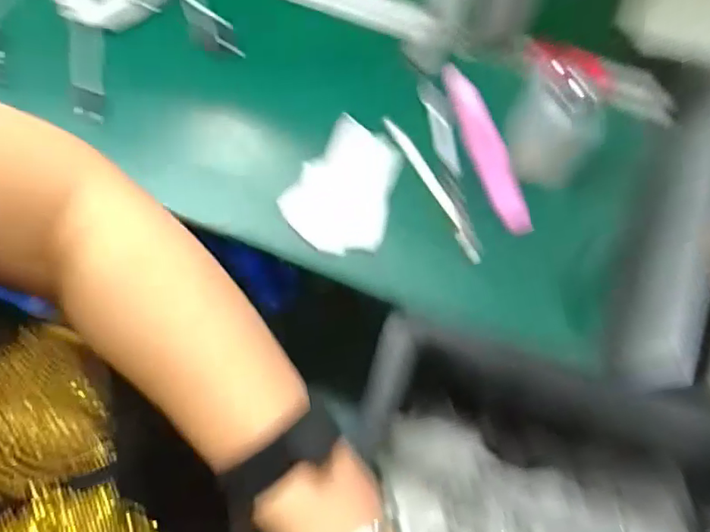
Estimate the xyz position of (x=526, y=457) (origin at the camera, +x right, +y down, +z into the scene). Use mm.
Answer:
(174, 194, 542)

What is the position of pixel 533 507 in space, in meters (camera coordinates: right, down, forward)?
(0.168, 0.227, 0.502)

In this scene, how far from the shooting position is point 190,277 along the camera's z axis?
26.4 cm

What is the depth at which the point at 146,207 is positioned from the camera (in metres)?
0.259

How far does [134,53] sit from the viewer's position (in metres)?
0.631

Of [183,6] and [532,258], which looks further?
[183,6]

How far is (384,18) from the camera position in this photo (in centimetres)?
62.5

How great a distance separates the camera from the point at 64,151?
0.784 ft

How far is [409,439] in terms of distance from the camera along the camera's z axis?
499 mm

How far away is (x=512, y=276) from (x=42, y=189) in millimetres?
420

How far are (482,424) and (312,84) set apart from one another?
0.433 m

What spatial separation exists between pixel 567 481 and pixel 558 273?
208 mm

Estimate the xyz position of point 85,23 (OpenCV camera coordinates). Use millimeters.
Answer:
(-310, -278, 615)

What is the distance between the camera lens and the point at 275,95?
654mm

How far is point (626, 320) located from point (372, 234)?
9.99 inches

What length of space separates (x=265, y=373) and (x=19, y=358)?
0.340 ft

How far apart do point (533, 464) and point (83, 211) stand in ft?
1.584

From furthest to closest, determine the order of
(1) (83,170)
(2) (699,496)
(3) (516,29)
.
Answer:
(3) (516,29)
(2) (699,496)
(1) (83,170)

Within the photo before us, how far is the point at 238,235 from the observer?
1.796 ft

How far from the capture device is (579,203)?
1.769 ft

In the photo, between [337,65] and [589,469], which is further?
[337,65]

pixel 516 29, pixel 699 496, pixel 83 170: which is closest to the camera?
pixel 83 170

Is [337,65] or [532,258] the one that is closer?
[532,258]
